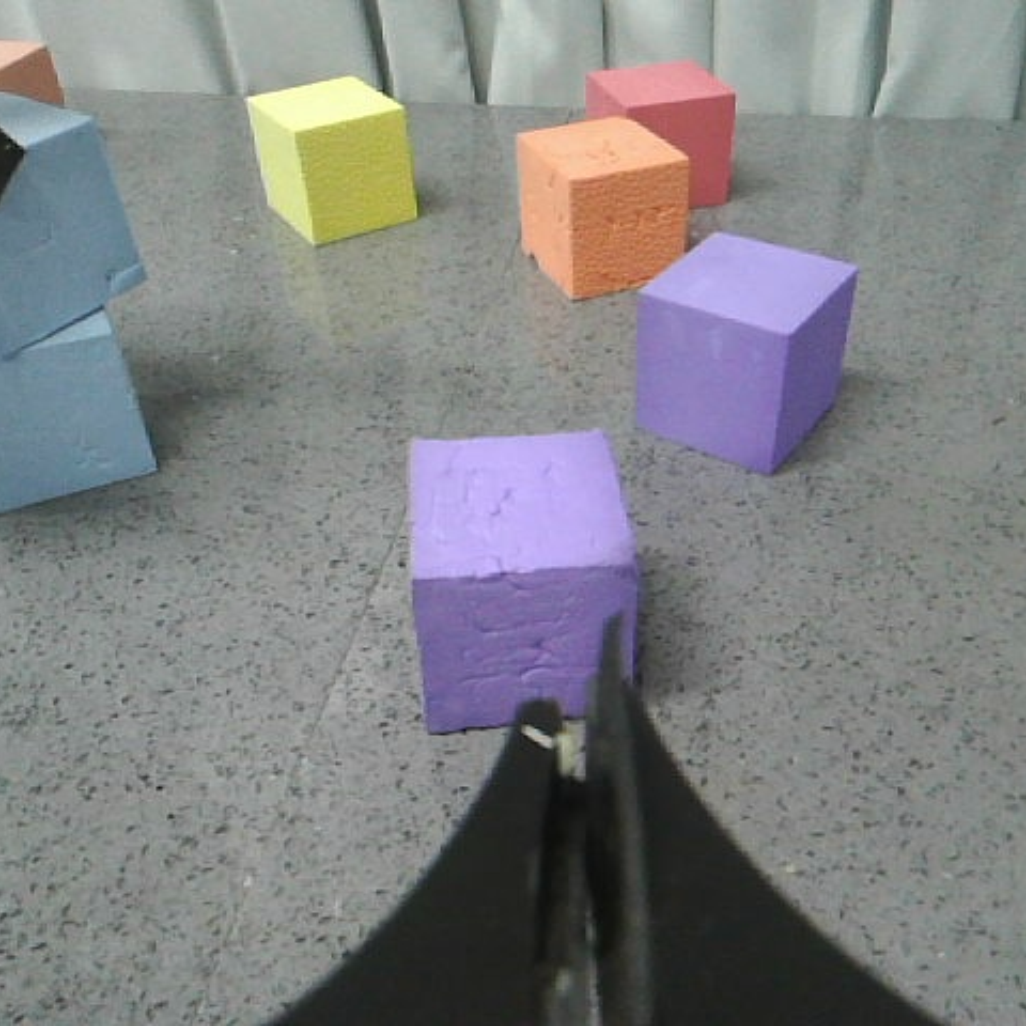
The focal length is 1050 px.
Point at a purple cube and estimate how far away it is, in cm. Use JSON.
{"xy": [742, 332], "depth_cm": 35.9}
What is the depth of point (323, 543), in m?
0.36
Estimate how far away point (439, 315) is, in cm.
48.7
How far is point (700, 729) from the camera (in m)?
0.30
